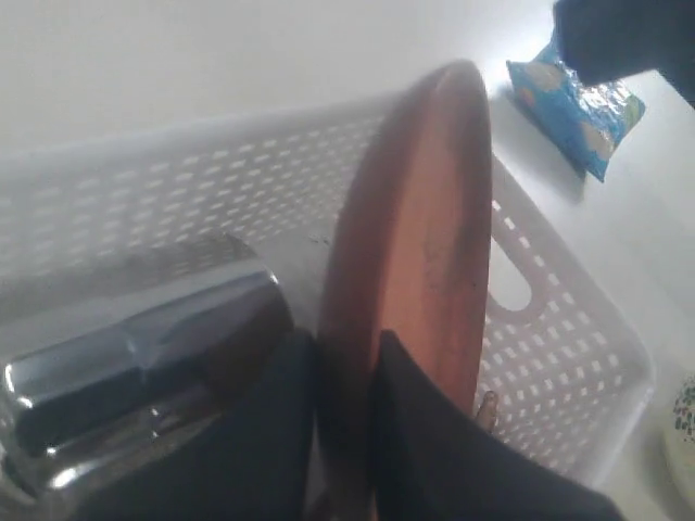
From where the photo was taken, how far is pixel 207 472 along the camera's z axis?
0.062m

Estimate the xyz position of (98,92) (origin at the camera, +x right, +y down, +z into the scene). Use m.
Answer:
(-0.124, -0.072, 0.270)

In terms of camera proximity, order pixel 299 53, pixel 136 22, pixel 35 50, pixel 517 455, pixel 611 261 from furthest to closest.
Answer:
pixel 611 261 → pixel 299 53 → pixel 136 22 → pixel 35 50 → pixel 517 455

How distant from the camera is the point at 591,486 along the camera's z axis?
0.924 feet

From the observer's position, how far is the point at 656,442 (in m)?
0.329

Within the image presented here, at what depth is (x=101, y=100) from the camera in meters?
0.268

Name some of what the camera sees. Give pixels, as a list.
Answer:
- plate (434,217)

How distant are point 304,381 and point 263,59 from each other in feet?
0.971

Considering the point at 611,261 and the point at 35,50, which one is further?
the point at 611,261

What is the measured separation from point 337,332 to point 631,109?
0.502m

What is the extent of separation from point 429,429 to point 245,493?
0.030 metres

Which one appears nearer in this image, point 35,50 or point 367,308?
point 367,308

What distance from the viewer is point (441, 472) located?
2.46 inches

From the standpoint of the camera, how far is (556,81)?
465mm

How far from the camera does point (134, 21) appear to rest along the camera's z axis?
0.311 m

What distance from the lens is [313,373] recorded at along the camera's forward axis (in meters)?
0.100

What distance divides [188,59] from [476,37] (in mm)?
318

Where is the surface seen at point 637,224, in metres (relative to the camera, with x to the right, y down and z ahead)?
(0.260, -0.011, 0.481)
